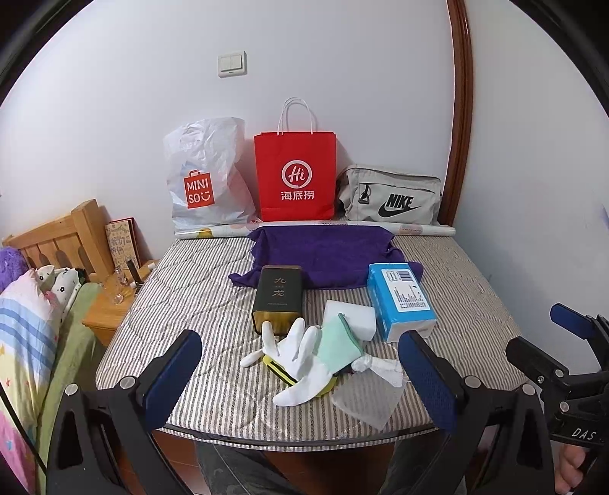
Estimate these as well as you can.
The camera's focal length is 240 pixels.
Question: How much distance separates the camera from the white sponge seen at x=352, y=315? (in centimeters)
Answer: 34.4 cm

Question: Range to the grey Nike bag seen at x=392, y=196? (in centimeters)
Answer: 67.1 cm

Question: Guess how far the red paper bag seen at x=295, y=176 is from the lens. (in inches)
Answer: 25.8 in

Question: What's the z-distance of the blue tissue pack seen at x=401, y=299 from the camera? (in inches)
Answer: 14.7 in

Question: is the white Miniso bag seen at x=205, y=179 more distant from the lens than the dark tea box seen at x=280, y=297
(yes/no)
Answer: Yes

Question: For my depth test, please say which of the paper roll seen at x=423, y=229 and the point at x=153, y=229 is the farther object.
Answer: The point at x=153, y=229

